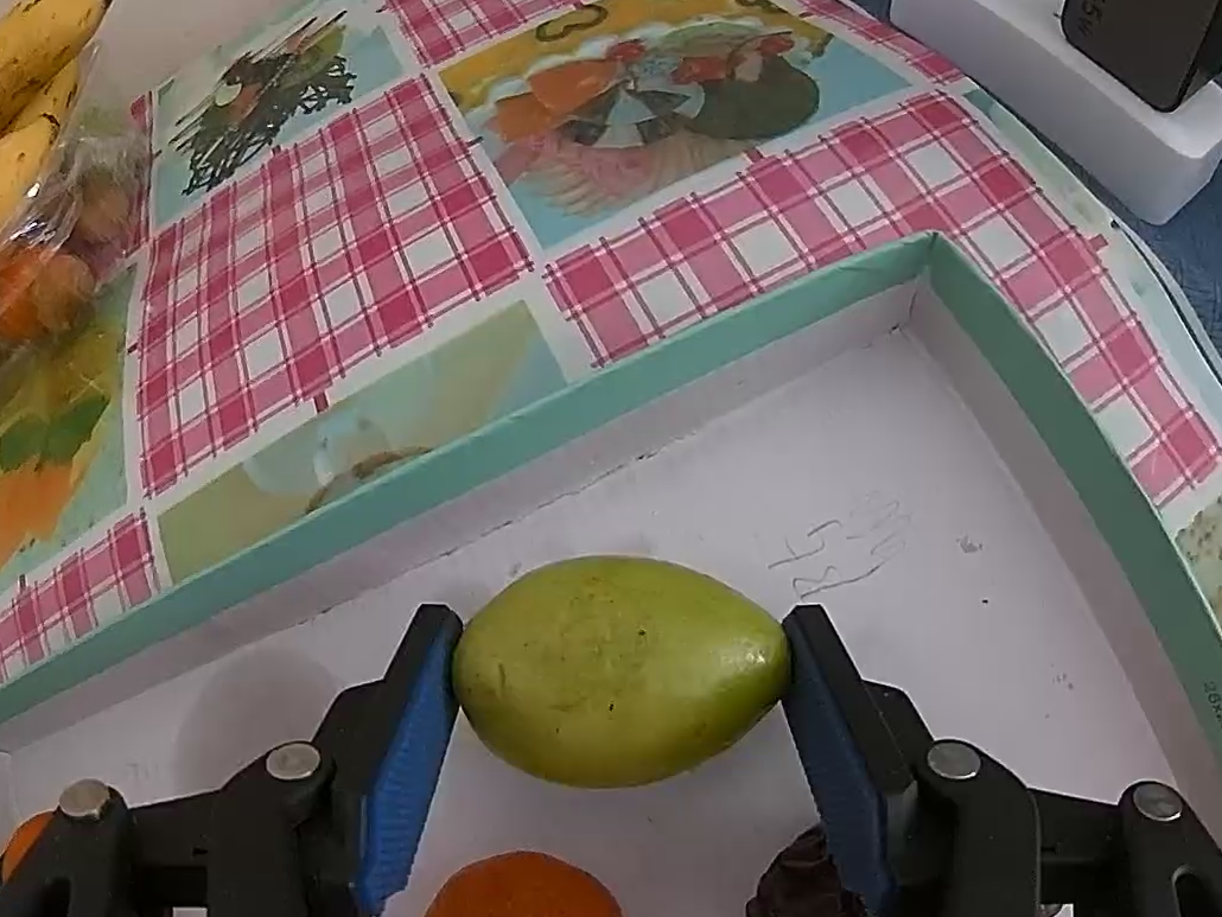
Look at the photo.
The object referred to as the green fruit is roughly 4.9 cm long.
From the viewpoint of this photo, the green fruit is 9.5 cm away.
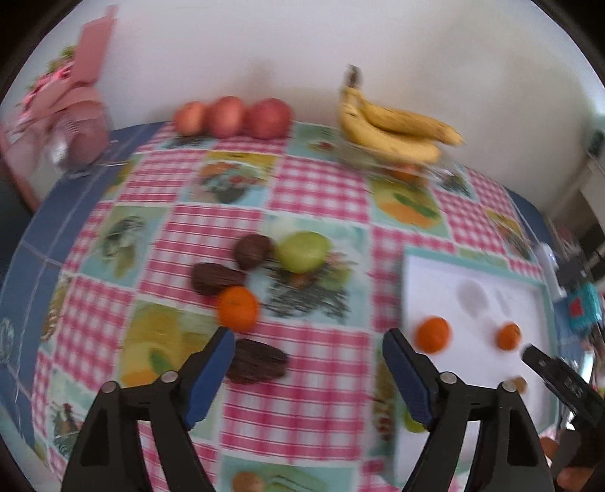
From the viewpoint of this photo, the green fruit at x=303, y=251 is 19.1 cm away.
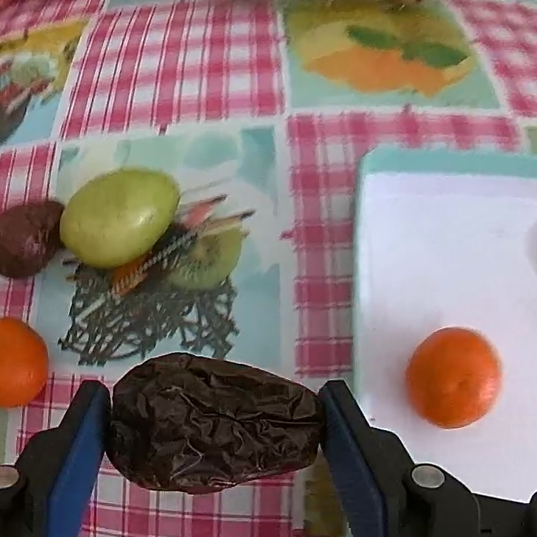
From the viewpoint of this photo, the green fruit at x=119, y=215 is 16.4 cm away.
